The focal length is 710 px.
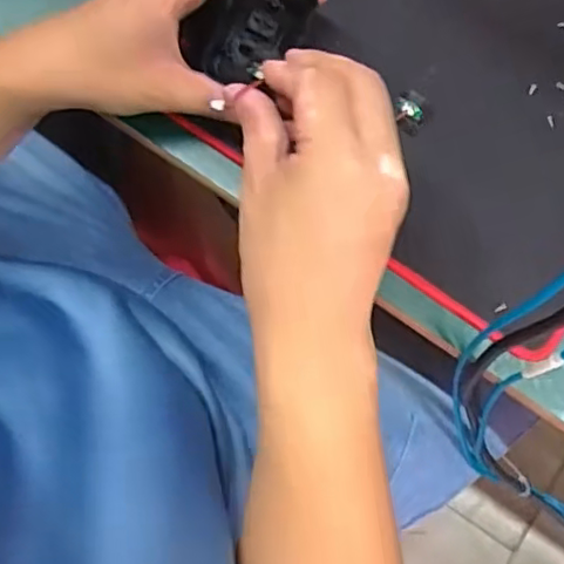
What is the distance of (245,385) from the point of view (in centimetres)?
55.6

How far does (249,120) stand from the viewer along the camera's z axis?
0.361 m

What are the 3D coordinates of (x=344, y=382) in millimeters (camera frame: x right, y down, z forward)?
(29, 45, 341)

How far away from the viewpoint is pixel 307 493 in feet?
1.172

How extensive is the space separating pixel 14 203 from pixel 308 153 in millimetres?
377

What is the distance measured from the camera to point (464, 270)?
0.451 metres

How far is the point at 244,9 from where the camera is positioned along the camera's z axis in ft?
1.283

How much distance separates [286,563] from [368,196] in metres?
0.181

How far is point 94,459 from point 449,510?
87.3 centimetres

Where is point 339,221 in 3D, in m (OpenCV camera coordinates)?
(0.025, -0.027, 0.309)

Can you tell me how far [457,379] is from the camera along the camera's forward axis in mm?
445

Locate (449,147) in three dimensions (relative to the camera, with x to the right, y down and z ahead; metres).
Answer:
(0.105, -0.085, 0.434)

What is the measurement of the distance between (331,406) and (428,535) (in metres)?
0.862

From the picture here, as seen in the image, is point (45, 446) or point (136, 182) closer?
point (45, 446)

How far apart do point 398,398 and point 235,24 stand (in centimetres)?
30.0

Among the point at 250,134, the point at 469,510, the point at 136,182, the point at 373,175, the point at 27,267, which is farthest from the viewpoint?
the point at 469,510

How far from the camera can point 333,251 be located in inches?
12.34

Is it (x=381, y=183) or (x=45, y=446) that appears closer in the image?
(x=381, y=183)

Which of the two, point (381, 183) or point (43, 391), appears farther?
point (43, 391)

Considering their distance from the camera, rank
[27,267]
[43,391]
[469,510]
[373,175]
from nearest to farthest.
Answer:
[373,175] → [43,391] → [27,267] → [469,510]

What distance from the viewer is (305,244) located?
0.320 meters

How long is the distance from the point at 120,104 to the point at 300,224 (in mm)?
143

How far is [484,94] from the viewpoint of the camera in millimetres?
430
